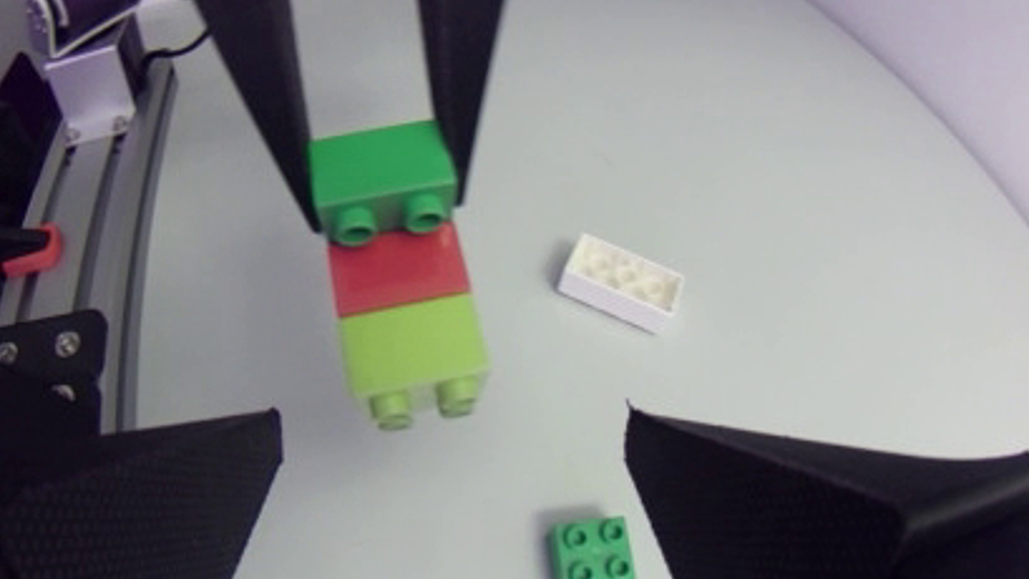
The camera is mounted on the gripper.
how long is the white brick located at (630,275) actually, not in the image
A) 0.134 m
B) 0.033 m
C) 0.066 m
C)
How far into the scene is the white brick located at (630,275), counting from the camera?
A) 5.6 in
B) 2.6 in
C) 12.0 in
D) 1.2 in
C)
